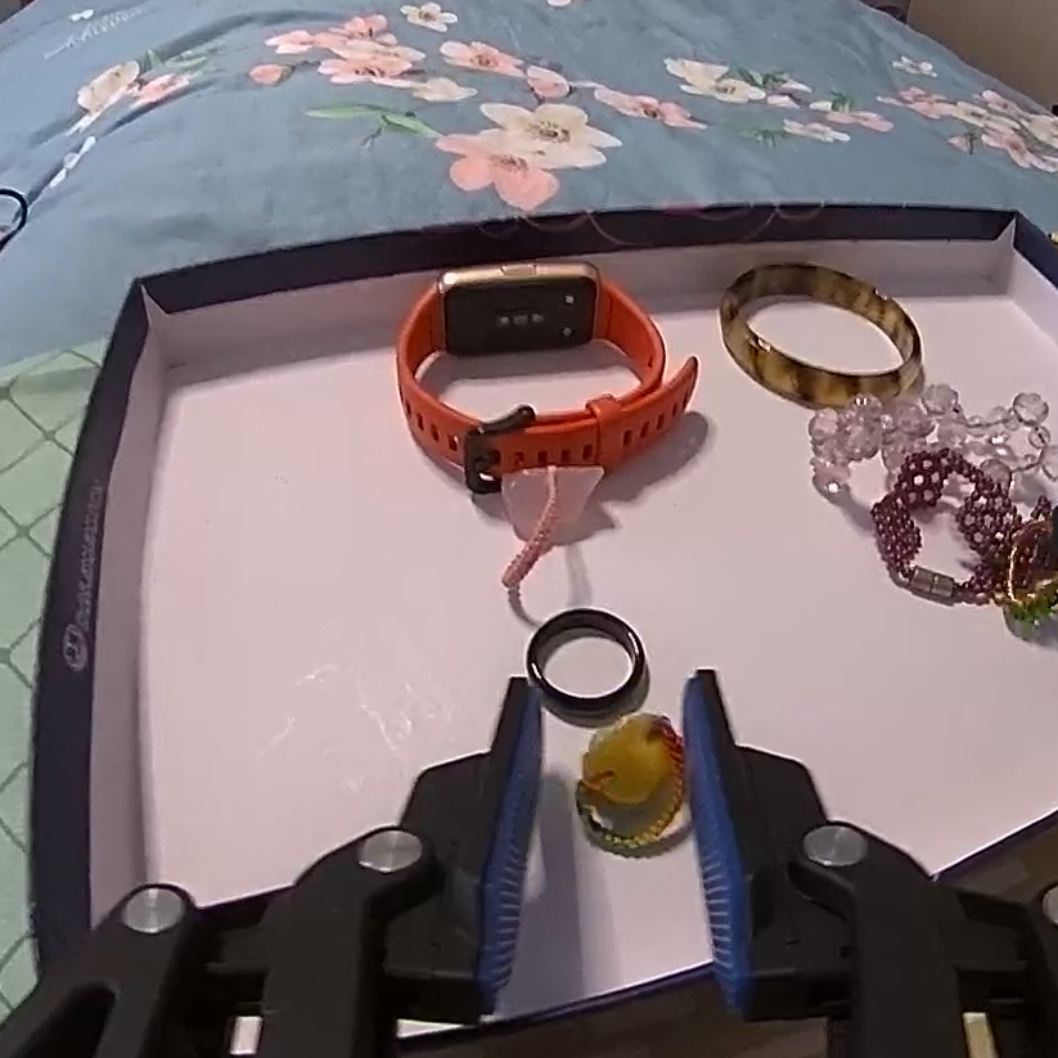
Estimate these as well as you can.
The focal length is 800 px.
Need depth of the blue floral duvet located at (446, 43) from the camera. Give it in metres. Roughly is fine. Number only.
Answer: 0.63
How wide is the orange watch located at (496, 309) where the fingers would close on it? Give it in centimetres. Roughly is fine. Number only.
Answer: 7
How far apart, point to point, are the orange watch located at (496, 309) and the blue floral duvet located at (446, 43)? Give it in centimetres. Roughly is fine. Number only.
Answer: 58
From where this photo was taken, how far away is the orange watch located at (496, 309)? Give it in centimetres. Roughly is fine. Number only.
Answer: 20
